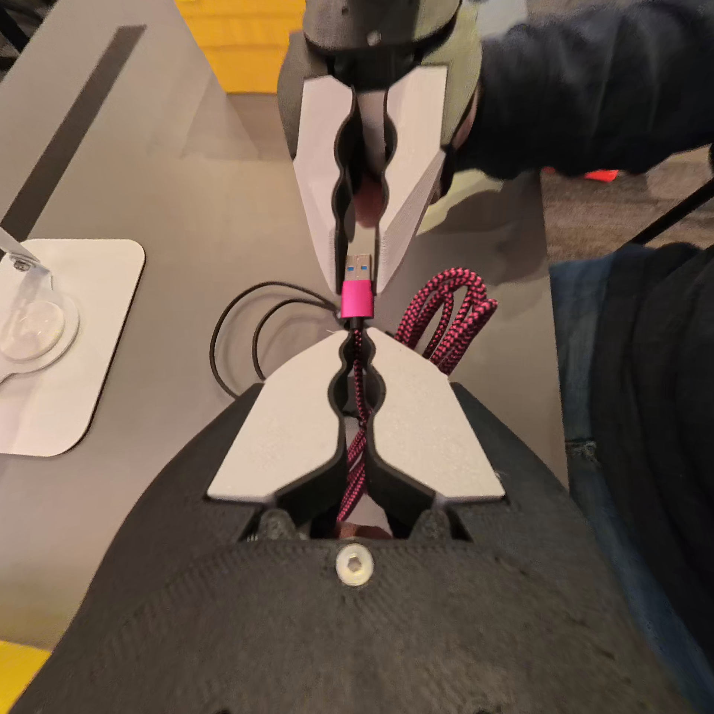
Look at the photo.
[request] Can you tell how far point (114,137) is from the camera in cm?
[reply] Depth: 39.1 cm.
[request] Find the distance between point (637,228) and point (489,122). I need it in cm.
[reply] 127.1 cm
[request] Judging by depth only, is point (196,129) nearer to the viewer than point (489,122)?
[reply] No
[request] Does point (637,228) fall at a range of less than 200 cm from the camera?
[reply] Yes
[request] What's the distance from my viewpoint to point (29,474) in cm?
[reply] I'd estimate 25.9 cm.
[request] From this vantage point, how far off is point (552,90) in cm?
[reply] Its depth is about 21.6 cm.
